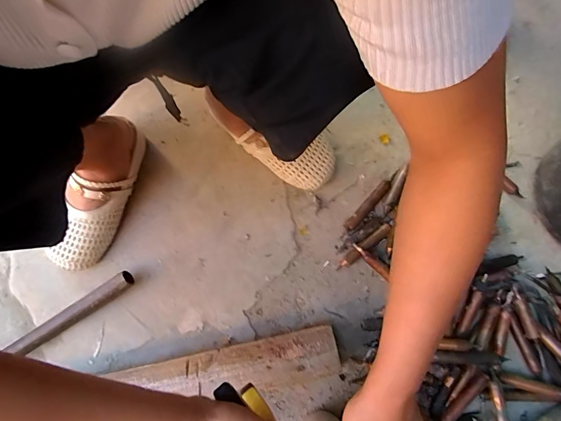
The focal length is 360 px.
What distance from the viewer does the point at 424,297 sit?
0.280 metres

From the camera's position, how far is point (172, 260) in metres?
0.597

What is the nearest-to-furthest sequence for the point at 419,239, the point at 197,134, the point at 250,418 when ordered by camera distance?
the point at 419,239 < the point at 250,418 < the point at 197,134

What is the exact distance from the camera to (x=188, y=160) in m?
0.639

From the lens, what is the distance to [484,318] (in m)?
0.546

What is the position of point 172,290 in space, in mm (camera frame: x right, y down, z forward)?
(-172, 129, 584)

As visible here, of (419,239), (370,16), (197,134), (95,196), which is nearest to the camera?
(370,16)

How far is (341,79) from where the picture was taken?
0.245 metres

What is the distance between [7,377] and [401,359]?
0.288 metres

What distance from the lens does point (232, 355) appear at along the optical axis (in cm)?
51.2

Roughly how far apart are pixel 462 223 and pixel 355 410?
0.612 feet

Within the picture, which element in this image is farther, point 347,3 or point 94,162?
point 94,162

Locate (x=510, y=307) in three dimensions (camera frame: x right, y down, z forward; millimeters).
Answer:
(352, 149, 533)

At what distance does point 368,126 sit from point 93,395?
1.868 ft

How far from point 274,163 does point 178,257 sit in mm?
219

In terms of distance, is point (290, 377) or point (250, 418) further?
point (290, 377)

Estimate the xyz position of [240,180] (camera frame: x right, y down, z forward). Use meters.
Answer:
(-0.067, -0.048, 0.620)

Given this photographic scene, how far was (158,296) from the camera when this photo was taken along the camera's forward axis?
581 millimetres

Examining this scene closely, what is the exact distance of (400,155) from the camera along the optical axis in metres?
0.628

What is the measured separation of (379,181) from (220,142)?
281 millimetres

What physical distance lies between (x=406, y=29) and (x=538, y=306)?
551mm

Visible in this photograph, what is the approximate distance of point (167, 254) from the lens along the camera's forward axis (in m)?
0.600
